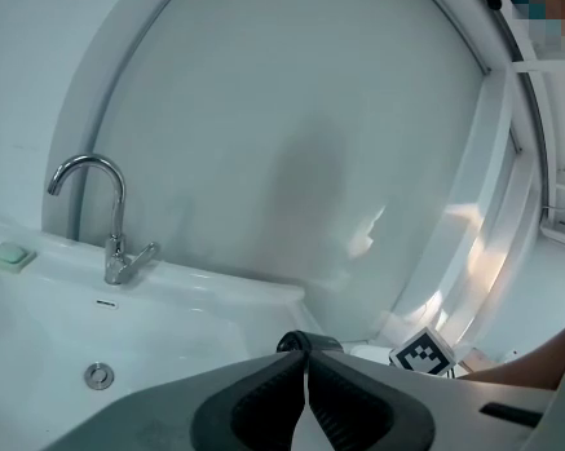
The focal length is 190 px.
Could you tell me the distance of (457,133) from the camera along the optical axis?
82.5cm

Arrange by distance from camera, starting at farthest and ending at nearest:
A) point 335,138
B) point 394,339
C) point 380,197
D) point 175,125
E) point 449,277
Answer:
point 394,339, point 449,277, point 380,197, point 335,138, point 175,125

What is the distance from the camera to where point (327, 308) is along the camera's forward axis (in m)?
0.828

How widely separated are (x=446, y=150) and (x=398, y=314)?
990mm

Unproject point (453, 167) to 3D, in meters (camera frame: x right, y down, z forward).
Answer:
(0.950, -0.368, 0.873)

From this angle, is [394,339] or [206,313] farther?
[394,339]

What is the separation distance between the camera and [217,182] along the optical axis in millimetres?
566

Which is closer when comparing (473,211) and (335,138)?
(335,138)

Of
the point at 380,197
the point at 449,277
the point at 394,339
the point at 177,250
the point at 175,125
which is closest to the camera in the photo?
the point at 175,125

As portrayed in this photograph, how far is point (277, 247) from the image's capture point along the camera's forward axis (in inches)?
26.53

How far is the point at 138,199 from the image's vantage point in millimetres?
505

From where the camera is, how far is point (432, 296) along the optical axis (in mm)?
861

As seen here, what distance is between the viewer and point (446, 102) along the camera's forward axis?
0.753 m

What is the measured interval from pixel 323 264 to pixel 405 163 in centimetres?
57.2

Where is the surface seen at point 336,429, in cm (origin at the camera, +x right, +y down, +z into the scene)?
(2.3, 9.2, 5.7)

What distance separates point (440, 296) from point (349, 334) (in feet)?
1.933

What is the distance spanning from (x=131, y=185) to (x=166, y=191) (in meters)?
0.105

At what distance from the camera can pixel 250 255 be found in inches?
25.60

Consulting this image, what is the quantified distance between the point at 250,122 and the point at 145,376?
0.691 m

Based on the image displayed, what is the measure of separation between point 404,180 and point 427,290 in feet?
2.113

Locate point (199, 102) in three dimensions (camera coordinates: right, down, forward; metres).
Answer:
(-0.232, -0.348, 0.499)

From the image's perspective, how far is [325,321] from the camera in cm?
84.5

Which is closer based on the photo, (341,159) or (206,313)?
(206,313)
